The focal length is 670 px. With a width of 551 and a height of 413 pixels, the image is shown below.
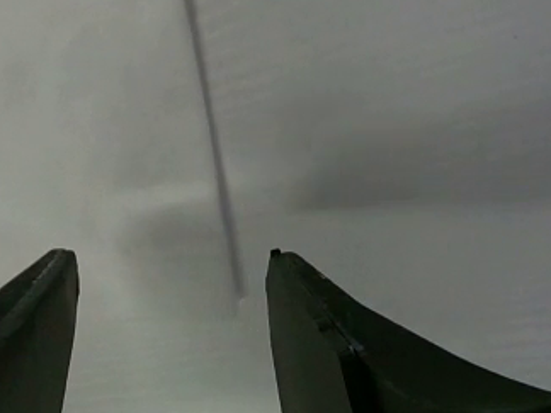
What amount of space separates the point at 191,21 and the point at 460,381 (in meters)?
0.097

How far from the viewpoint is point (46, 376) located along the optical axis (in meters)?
0.111

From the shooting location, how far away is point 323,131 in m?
0.156

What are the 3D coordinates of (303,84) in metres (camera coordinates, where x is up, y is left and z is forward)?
(0.027, -0.006, 0.150)

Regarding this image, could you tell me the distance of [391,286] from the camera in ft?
0.571

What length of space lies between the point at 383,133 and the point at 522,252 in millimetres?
45

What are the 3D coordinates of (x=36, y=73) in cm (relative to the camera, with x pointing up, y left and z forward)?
(3.1, 5.6, 15.0)

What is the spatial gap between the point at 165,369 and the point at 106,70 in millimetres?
87

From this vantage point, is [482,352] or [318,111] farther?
[482,352]

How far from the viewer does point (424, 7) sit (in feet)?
0.469

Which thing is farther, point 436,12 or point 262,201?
point 262,201

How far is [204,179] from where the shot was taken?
0.162 metres

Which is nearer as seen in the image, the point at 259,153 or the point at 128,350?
the point at 259,153

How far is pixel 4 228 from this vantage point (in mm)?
169

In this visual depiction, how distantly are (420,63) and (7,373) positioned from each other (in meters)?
0.105

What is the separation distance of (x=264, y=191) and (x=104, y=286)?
0.052m

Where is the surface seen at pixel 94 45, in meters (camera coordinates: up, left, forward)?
(0.037, 0.041, 0.147)

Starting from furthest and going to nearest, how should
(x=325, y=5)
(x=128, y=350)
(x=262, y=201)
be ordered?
(x=128, y=350) → (x=262, y=201) → (x=325, y=5)

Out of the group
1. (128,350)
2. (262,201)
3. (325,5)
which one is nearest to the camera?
(325,5)

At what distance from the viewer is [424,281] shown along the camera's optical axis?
0.173 metres

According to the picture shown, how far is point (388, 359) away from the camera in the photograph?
3.42 inches

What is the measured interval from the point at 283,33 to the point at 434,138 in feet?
0.136

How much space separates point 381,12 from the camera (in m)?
0.143
